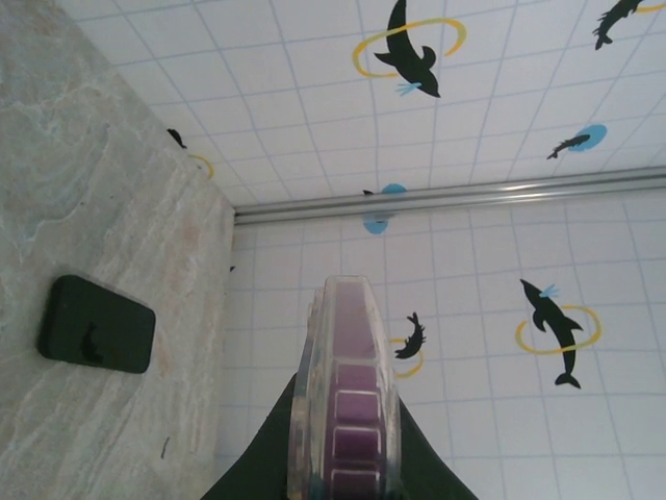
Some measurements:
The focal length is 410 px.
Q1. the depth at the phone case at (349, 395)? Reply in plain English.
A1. The depth of the phone case at (349, 395) is 6.9 cm.

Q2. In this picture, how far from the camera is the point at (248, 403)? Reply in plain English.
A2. The point at (248, 403) appears at a camera distance of 71.9 cm.

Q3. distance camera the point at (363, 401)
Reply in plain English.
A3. The distance between the lens and the point at (363, 401) is 6.9 cm.

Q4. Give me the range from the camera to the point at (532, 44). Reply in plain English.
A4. From the lens, the point at (532, 44) is about 46.7 cm away.

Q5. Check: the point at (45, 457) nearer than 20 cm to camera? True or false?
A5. False

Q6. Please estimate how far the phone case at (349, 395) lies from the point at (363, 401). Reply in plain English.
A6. The actual distance between the phone case at (349, 395) and the point at (363, 401) is close to 0.3 cm.

